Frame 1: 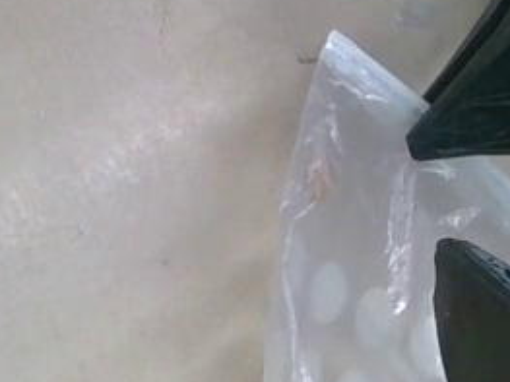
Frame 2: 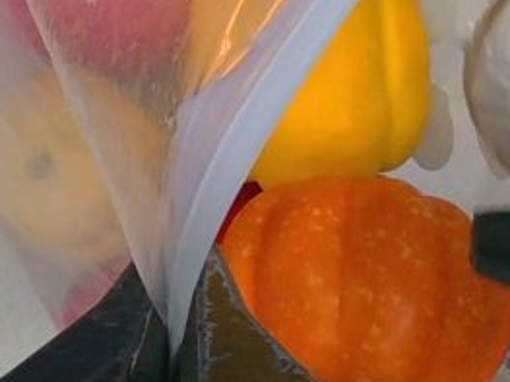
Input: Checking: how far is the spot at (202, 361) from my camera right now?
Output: Looks like 9.0 cm.
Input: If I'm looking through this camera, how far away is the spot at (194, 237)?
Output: Close to 10.5 cm.
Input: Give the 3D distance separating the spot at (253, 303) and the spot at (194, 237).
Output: My estimate is 11.2 cm.
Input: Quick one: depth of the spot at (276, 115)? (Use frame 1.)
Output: The spot at (276, 115) sits about 44.6 cm away.
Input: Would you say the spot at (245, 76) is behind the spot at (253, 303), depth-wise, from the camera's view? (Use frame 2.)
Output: Nope
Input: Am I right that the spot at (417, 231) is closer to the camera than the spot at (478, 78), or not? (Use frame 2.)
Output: Nope
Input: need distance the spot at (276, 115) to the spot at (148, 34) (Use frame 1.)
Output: Somewhere around 8.0 cm.
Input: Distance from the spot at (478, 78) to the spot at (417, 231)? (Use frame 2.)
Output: They're about 11.4 cm apart.
